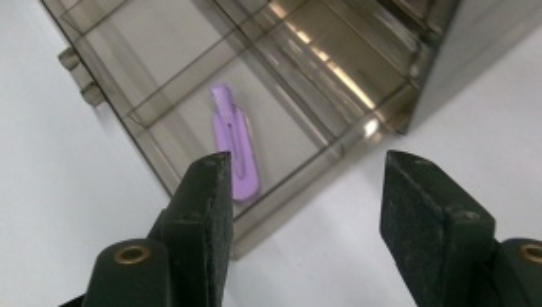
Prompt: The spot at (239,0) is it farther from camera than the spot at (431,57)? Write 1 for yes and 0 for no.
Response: 1

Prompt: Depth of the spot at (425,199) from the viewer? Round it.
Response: ~8 cm

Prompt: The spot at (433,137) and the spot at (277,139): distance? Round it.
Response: ~7 cm

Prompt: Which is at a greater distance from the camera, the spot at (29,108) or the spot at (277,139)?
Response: the spot at (29,108)

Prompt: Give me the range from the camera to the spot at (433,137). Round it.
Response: ~18 cm

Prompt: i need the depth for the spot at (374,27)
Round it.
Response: ~19 cm

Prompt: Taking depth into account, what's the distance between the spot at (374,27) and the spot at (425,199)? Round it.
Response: ~14 cm

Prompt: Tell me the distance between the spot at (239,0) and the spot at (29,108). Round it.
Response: ~12 cm

